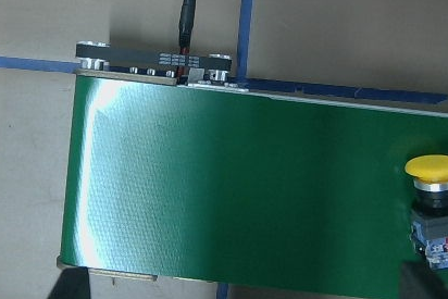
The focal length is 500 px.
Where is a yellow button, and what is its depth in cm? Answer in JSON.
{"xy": [433, 167], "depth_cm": 36.9}
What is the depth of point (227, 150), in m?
0.386
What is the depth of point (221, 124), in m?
0.384
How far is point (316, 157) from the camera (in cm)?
38.4
